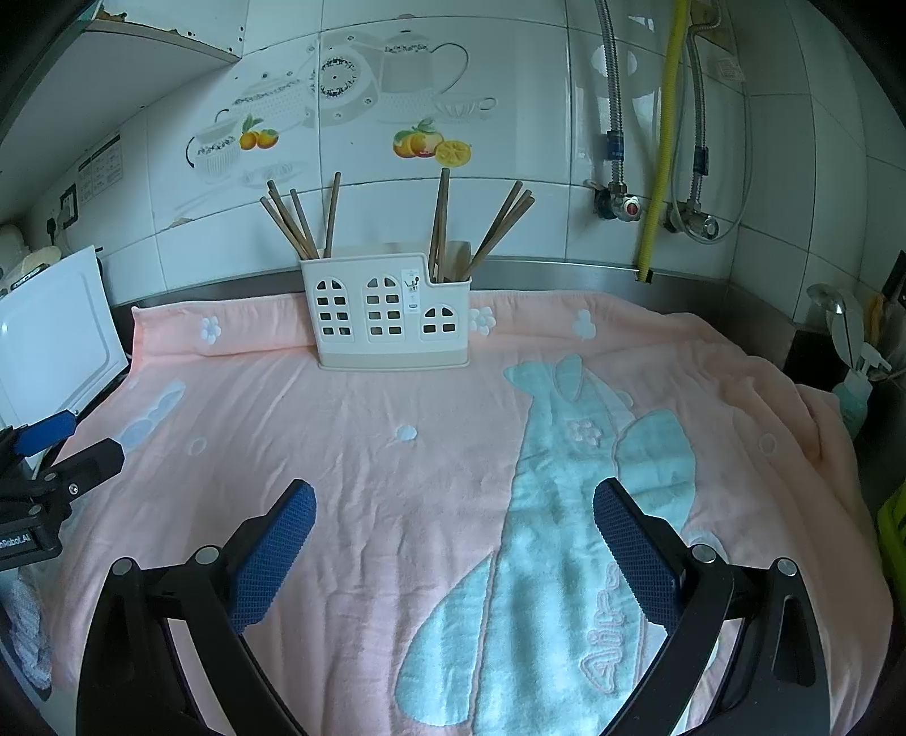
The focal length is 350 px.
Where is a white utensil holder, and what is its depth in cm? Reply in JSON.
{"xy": [379, 312], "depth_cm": 38.0}
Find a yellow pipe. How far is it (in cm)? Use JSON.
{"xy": [646, 246], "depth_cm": 41.7}
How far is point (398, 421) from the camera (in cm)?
34.0
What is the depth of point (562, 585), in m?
0.19
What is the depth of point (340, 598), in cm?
18.5
